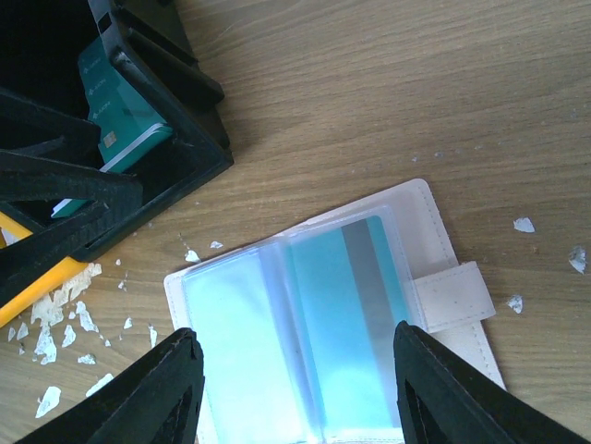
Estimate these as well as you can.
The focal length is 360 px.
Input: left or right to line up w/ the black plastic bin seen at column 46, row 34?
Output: Left, I think.
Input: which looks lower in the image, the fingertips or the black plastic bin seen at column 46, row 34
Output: The fingertips are lower in the image.
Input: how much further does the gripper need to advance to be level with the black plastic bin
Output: 21.7 cm from the fingertips.
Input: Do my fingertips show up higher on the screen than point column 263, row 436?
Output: Yes.
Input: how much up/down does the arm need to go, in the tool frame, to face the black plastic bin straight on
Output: 8.0 cm up.
